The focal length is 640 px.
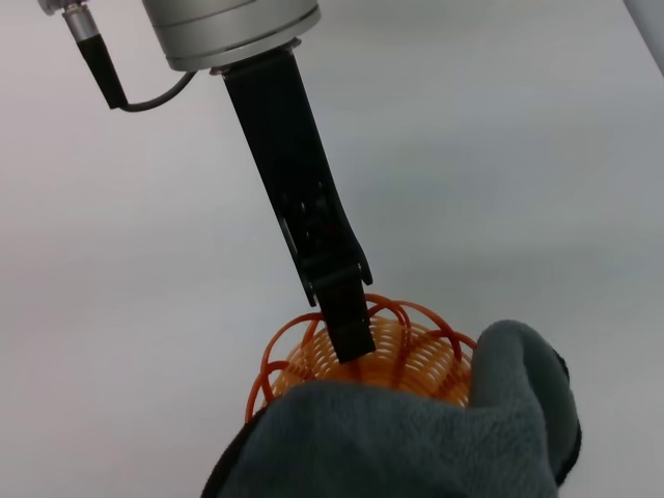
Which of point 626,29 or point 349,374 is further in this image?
point 626,29

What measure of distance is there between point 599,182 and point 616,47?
0.10m

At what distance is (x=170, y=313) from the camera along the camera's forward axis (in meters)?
0.41

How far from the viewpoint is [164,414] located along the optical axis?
0.40 meters

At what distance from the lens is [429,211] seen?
1.381ft

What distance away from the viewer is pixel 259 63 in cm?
18.0

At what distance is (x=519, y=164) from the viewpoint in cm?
42.6

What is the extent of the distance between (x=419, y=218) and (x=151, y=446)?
0.720 feet

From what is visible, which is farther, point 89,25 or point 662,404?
point 662,404

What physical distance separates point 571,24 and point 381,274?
0.22m

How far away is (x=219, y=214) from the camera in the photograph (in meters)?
0.42

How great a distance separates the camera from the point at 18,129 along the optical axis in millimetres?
431

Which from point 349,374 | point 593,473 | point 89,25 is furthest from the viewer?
point 593,473

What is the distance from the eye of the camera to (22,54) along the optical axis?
1.445 ft

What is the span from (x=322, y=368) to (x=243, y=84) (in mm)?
126

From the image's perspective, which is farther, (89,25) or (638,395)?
(638,395)

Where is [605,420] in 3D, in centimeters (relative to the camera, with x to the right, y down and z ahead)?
(17.6, 10.9, 39.5)

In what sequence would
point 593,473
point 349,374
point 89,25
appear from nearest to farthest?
1. point 89,25
2. point 349,374
3. point 593,473

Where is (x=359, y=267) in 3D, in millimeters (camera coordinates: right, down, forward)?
(15, 8, 214)

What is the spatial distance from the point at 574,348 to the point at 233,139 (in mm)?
255

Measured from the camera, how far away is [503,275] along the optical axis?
16.28 inches

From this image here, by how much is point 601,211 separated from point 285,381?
26.8 centimetres

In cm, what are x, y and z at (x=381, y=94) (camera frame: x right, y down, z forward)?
(4.5, -10.0, 43.5)
